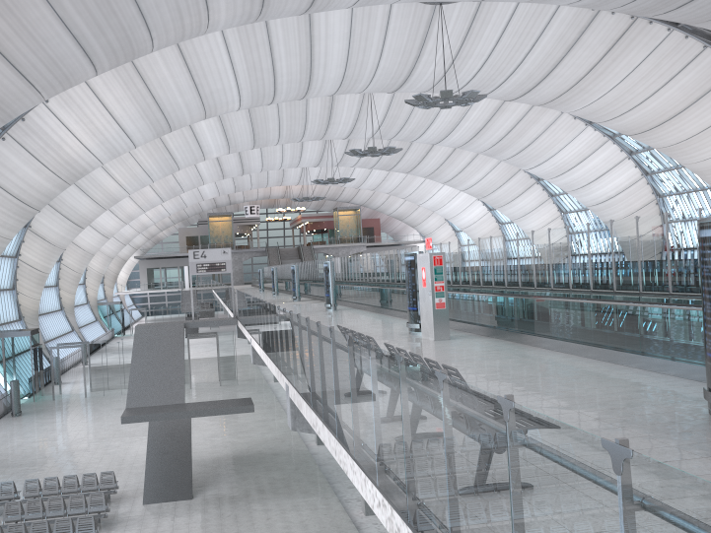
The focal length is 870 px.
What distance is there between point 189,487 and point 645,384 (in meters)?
19.0

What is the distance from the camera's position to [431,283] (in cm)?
1796

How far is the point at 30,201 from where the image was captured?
1796 inches

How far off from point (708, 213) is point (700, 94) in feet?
130

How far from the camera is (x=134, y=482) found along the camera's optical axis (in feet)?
94.3

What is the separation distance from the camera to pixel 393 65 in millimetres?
47280

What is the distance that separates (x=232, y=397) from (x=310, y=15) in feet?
66.2

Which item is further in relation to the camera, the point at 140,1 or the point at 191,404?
the point at 140,1

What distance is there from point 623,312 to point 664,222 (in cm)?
246

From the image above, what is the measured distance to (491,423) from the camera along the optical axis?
370 centimetres

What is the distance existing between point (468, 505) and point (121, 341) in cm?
5162

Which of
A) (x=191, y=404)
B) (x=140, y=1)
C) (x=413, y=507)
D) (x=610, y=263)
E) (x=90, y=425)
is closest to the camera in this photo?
(x=413, y=507)

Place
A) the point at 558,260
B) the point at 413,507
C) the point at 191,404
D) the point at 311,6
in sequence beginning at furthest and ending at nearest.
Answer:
the point at 311,6
the point at 191,404
the point at 558,260
the point at 413,507

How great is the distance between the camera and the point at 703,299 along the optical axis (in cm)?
826

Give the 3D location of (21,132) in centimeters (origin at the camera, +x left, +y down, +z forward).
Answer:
(1576, -632, 4167)

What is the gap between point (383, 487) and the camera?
20.2 feet

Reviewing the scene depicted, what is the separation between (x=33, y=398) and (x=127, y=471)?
73.2ft

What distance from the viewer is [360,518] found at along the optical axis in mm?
23254

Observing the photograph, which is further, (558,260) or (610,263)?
(558,260)

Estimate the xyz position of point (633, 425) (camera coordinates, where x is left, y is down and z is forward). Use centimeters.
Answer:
(-258, 148, 806)

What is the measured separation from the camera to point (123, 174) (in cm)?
6255

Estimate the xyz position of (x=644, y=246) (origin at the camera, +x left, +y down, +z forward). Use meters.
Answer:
(-4.91, -0.33, 14.75)

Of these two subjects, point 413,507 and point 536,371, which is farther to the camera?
point 536,371
